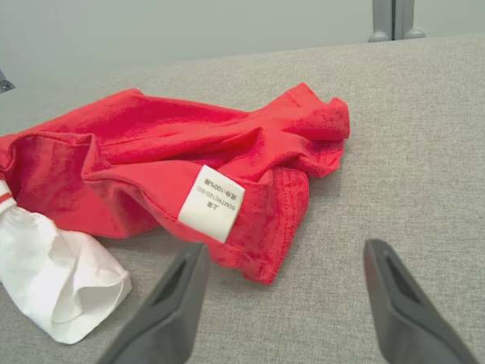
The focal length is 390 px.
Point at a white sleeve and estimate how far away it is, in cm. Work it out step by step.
Position in the image: (61, 275)
Edge pixels: (13, 301), (83, 234)
Size in pixels = √((83 - 13)² + (301 - 234)²) = 97 px
True size ≈ 5.8 cm
Depth = focal length · true size / size in pixels = 390 · 5.8 / 97 = 23.3 cm
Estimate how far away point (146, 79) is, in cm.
47.9
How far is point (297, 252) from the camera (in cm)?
23.7
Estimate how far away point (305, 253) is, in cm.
23.5
